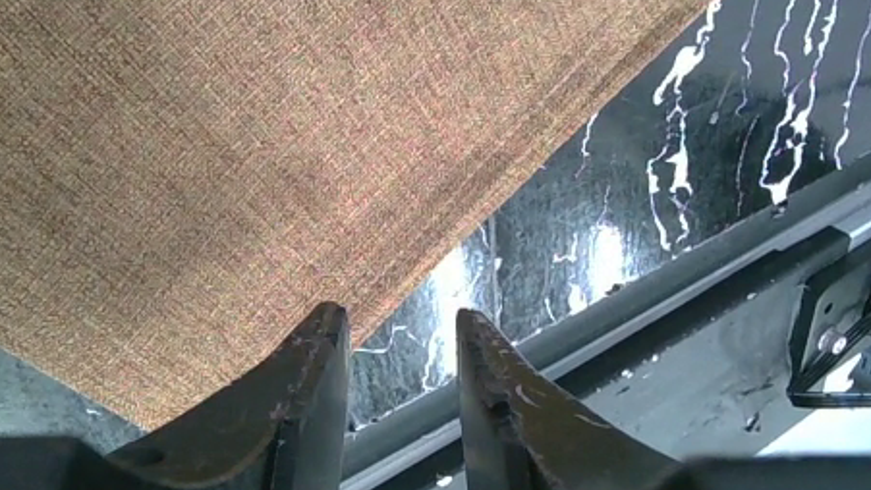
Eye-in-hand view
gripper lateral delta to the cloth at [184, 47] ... 0.043 m to the left
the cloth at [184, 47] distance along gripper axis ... 0.039 m
